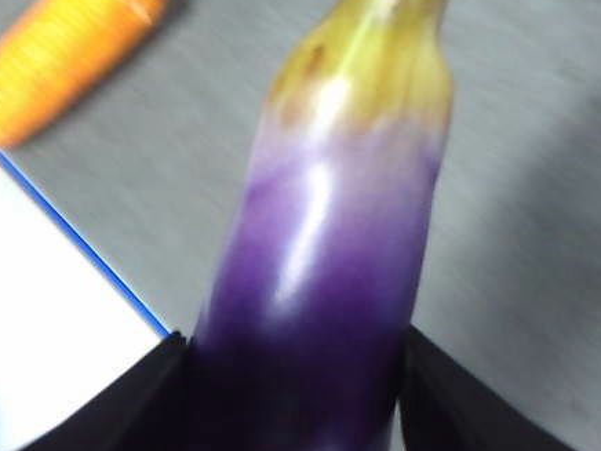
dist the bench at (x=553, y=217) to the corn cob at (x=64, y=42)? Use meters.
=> 0.274 m
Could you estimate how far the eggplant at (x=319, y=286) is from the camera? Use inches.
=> 3.8 in
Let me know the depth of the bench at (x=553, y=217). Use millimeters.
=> 338 mm
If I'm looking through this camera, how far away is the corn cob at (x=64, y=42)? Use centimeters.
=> 31.7 cm
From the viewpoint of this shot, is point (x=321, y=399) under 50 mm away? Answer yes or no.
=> No
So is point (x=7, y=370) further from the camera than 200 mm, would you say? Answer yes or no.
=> Yes
